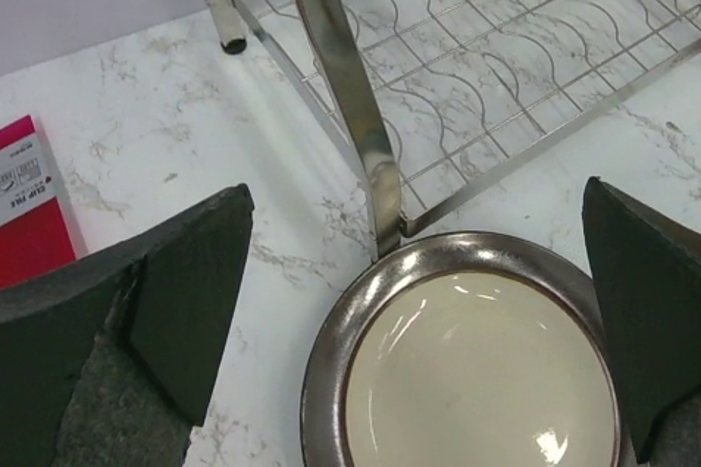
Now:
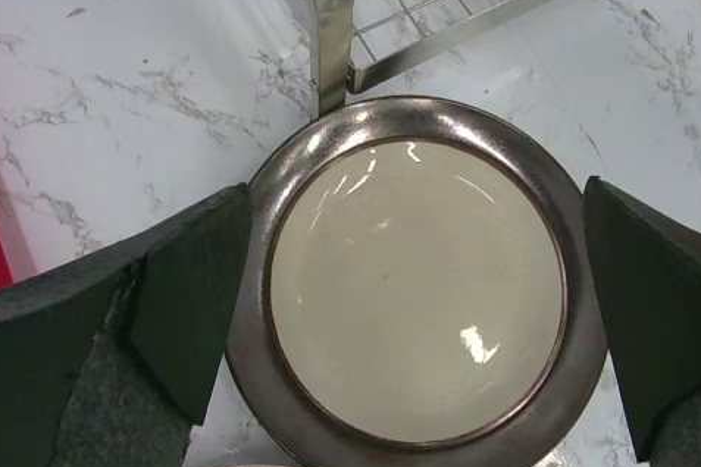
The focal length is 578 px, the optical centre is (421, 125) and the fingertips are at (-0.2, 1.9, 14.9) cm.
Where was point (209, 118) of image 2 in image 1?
[284, 263]
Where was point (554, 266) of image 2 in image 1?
[603, 386]
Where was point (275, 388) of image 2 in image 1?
out of view
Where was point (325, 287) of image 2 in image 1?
[394, 419]
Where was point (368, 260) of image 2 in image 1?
[432, 390]
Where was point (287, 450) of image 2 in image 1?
out of view
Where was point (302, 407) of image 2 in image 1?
out of view
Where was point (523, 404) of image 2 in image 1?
out of view
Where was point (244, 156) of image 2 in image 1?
[316, 296]
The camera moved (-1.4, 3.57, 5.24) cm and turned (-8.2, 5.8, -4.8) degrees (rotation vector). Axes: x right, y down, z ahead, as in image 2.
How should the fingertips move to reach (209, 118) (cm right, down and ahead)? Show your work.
In image 1: (284, 263)
Lens distortion: small
With the camera's turn undone = (284, 263) rotated by (8.2, -5.8, 4.8) degrees = (216, 166)
Shift in y = 166 - 118 = 48 px
Pixels from centre = 166 - 125 = 41 px
Depth = (focal length * move down - pixels from centre * move ahead) / shift = (578 * 3.57 - 41 * 5.24) / 48 = (2063.46 - 214.84) / 48 = 1848.62 / 48 = 38.5 cm
Right of the camera = (x - centre x) * depth / focal length = (209 - 421) * 38.5 / 578 = -14.1 cm
Down from the camera = (y - centre y) * depth / focal length = (118 - 125) * 38.5 / 578 = -0.5 cm
Offset = (right, down, depth) - fingertips = (-14.1, -0.5, 38.5) - (-0.2, 1.9, 14.9) = (-13.9, -2.4, 23.6) cm
Between the fingers? no
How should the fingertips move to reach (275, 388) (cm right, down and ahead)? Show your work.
In image 1: out of view, so can't triangulate
Depth ~ 29.3 cm
Right of the camera ~ -7.5 cm
Down from the camera ~ 13.5 cm
Offset = (right, down, depth) - fingertips = (-7.5, 13.5, 29.3) - (-0.2, 1.9, 14.9) = (-7.3, 11.6, 14.4) cm
Between the fingers? no
